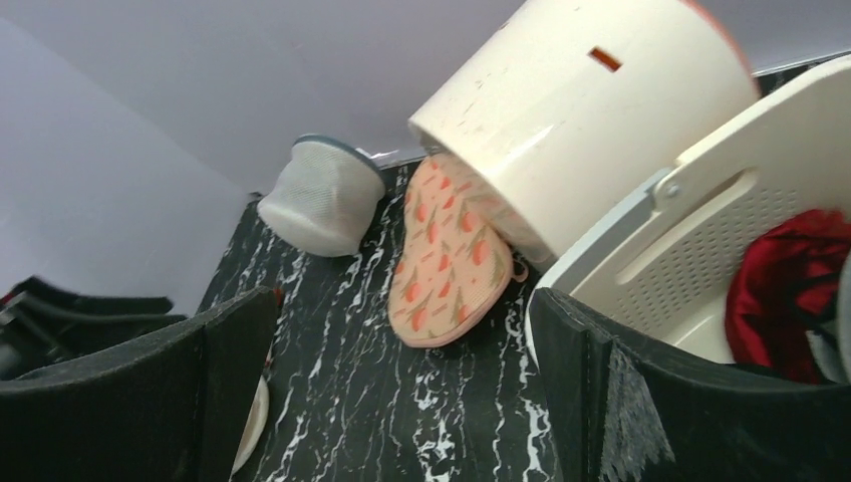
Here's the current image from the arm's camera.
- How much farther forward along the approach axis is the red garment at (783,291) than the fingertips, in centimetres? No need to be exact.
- Around 9 centimetres to go.
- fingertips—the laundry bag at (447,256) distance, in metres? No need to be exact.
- Distance is 0.38 metres.
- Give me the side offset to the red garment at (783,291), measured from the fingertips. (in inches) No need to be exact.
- Should be 11 inches right.
